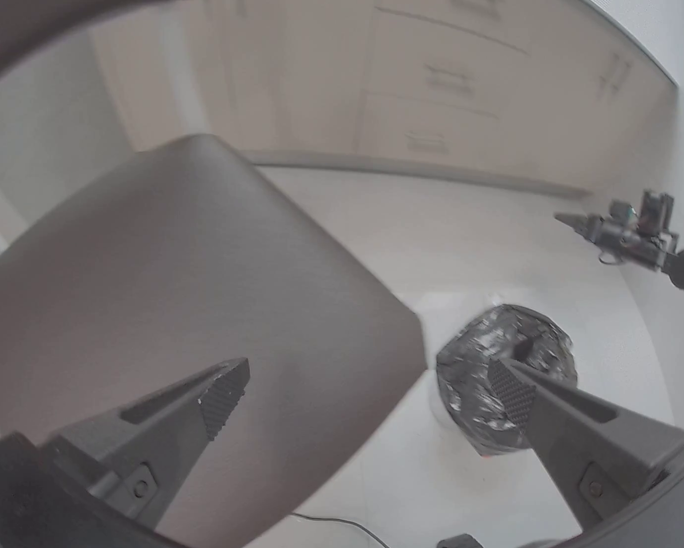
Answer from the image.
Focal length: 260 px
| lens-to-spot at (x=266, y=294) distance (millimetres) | 174 |
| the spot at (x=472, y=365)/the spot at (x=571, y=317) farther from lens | spot at (x=571, y=317) |
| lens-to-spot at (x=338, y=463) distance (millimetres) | 132 |
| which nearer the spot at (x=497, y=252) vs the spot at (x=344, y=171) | spot at (x=497, y=252) |
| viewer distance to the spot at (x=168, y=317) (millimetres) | 157 |
